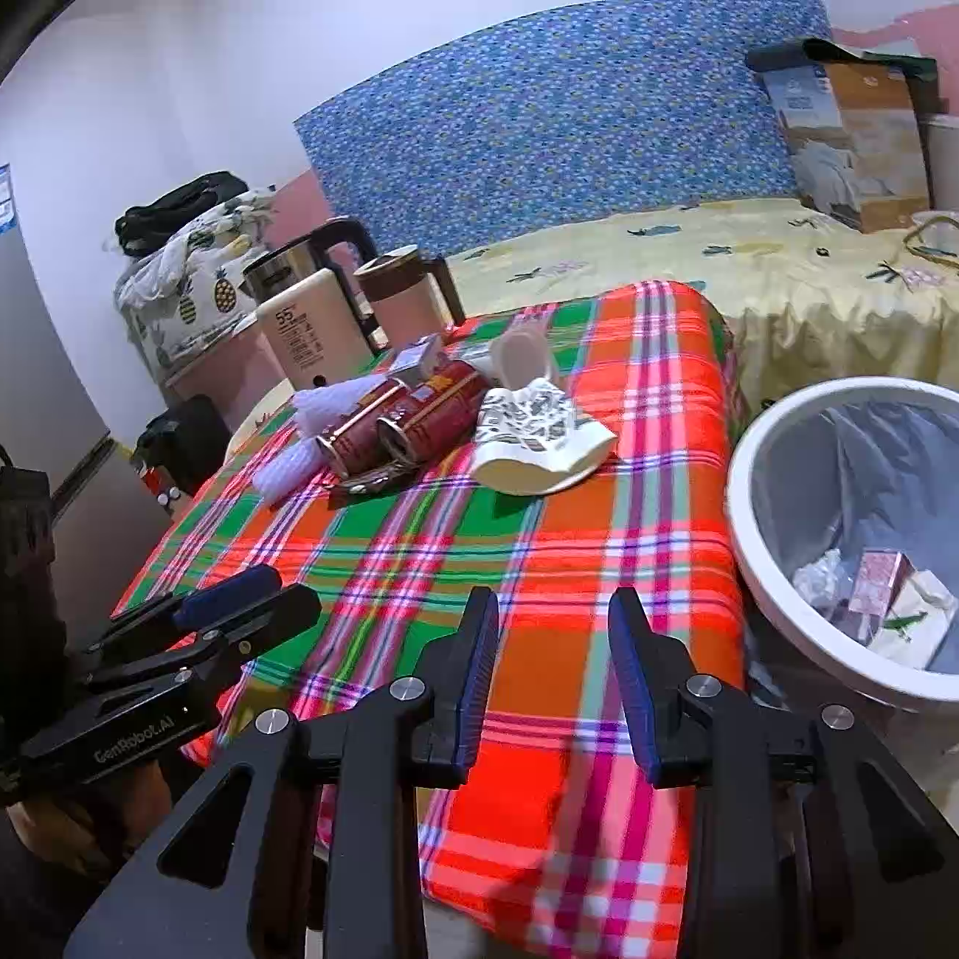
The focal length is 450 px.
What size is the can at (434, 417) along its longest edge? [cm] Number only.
9.5
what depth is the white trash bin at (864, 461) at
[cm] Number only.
28.2
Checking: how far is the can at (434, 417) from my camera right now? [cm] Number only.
32.0
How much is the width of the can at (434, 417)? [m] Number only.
0.052
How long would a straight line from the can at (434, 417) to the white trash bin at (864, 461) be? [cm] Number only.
32.7
